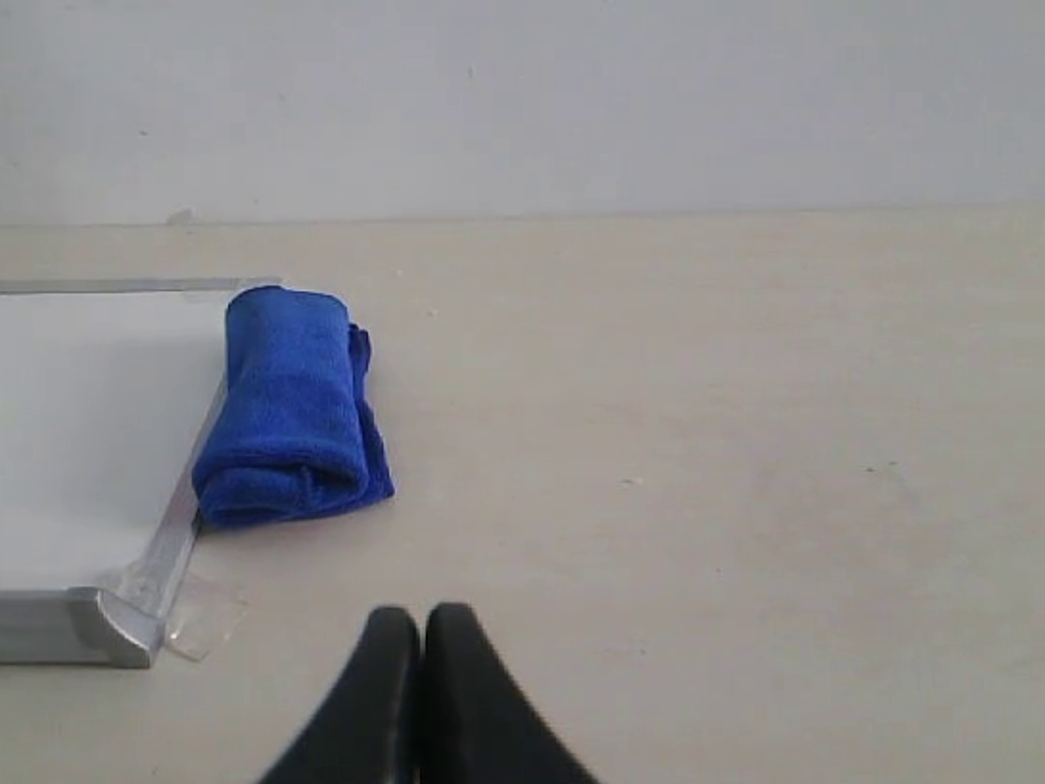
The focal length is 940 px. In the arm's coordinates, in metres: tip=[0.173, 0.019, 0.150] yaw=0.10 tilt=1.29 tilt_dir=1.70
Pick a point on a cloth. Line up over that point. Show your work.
Cloth: pixel (286, 411)
Going straight down, the gripper lands: below the picture
Offset right in the picture ≈ -0.068 m
Offset up in the picture ≈ 0.246 m
Picture right, in the arm's axes = (cos(yaw), sin(yaw)) = (cos(0.10), sin(0.10)) = (0.995, 0.100)
Picture up, in the arm's axes = (-sin(yaw), cos(yaw)) = (-0.100, 0.995)
Move = offset right × picture right + offset up × picture up = -0.068 × (0.995, 0.100) + 0.246 × (-0.100, 0.995) = (-0.092, 0.238) m
Goal = tip + move = (0.173, 0.019) + (-0.092, 0.238) = (0.081, 0.257) m
Distance to move = √((-0.092)² + 0.238²) = 0.255 m
Lined up before moving (within 0.02 m)? 0.255 ≥ 0.02, so no
